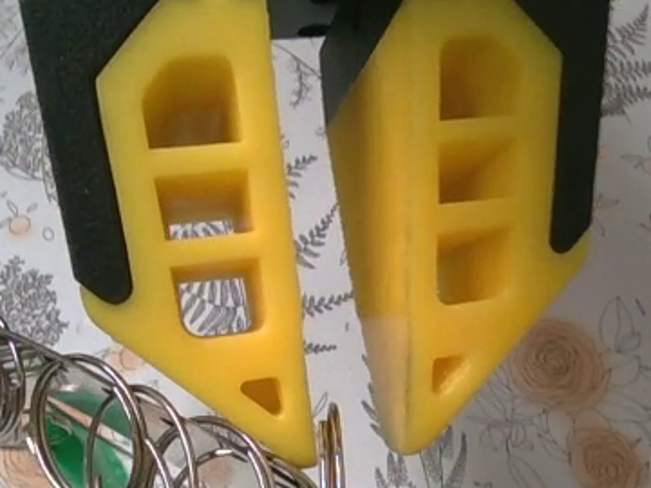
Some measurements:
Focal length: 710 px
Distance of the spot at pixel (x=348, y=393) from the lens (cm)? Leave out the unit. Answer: 26.8
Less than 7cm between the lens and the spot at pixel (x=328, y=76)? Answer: no
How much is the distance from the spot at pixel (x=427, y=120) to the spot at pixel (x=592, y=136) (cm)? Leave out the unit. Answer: 2.3
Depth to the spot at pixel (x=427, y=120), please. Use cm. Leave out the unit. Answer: 8.8
